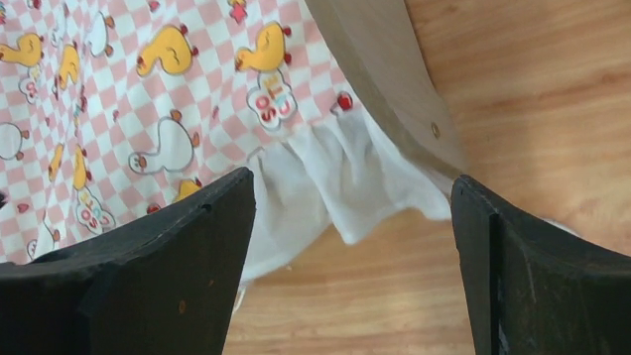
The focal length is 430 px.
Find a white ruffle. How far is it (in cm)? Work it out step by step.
Position in the image: (336, 177)
Edge pixels: (313, 126), (351, 243)
Apparent size = √((351 − 313)² + (243 − 126)²) = 123 px
True size ≈ 8.3 cm
Depth = focal length × true size ÷ apparent size = 430 × 8.3 ÷ 123 = 29.0 cm
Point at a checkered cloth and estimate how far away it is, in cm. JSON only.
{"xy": [158, 61], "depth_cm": 32.7}
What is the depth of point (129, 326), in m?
0.071
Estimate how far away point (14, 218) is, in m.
0.426
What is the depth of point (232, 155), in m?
0.322
